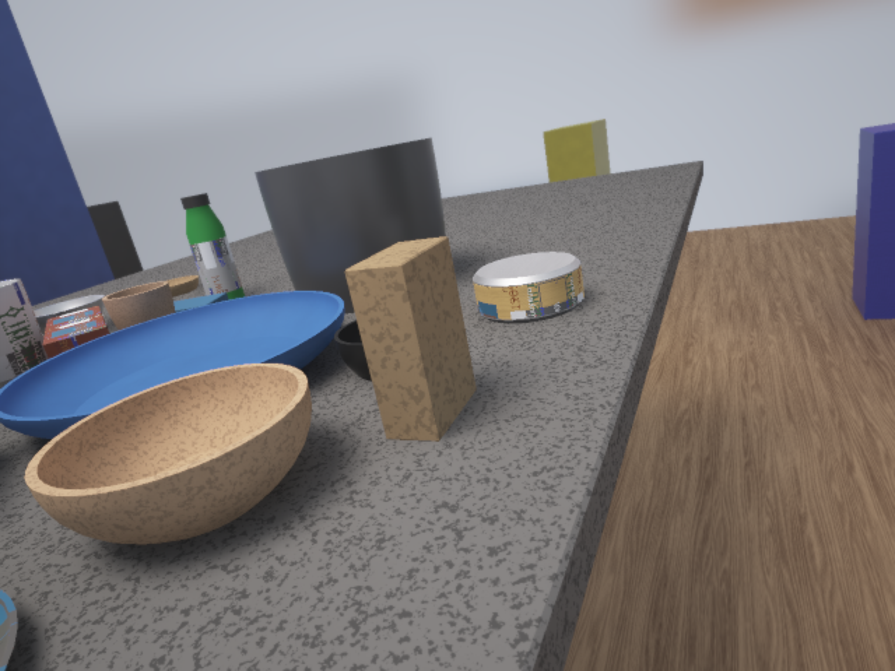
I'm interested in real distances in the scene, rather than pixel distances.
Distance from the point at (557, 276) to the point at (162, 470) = 27.8 centimeters
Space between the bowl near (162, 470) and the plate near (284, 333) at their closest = 0.7 centimeters
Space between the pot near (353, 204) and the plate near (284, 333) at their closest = 2.4 centimeters
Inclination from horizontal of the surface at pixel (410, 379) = 90°
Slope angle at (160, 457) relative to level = 44°
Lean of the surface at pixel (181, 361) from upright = 89°
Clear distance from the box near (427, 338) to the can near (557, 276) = 10.8 centimeters
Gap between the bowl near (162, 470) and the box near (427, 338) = 3.0 centimeters
